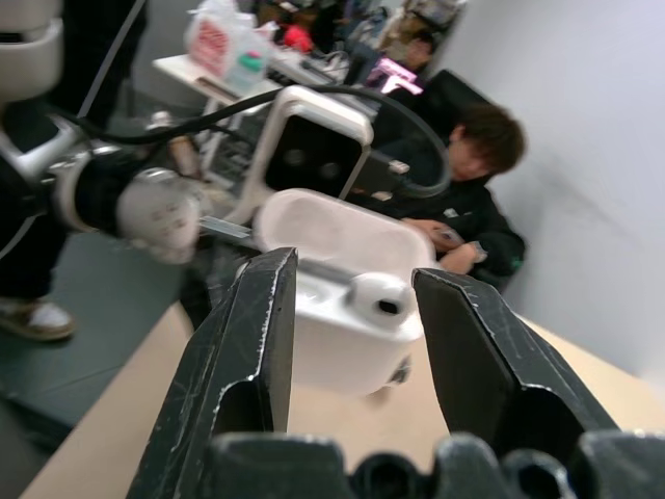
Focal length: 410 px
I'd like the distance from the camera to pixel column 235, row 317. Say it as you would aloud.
three inches
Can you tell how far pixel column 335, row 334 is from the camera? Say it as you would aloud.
five inches
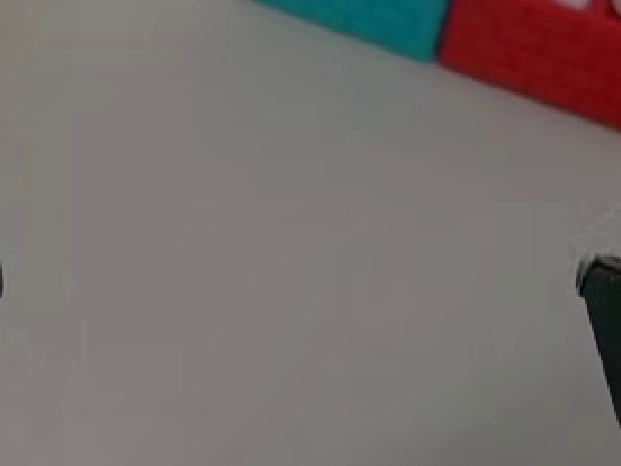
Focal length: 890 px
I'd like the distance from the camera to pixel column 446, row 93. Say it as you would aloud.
eleven inches
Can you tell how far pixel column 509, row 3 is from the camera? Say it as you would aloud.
ten inches
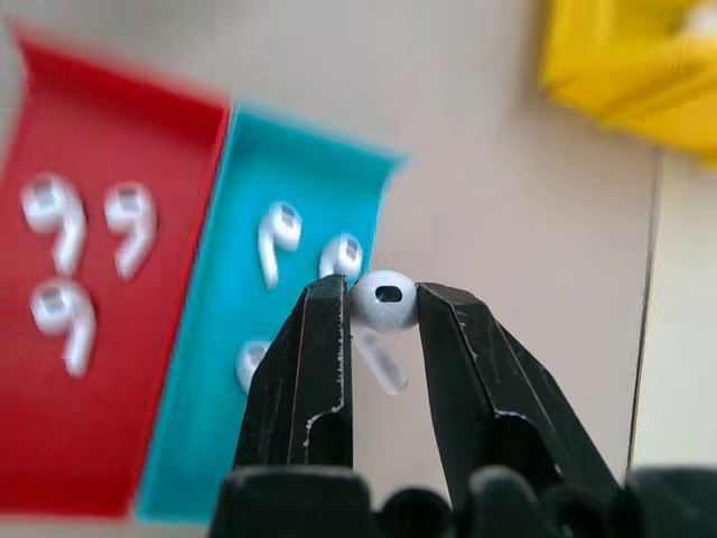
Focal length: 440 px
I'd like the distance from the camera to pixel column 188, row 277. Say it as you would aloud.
six inches
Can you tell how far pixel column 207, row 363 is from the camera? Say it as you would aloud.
seven inches
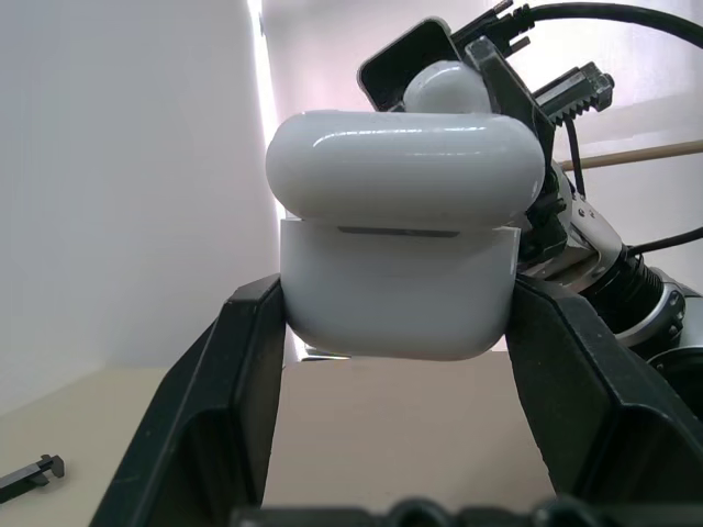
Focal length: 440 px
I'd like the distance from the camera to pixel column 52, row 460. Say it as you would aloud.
eighteen inches
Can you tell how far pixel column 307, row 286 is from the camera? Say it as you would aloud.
four inches
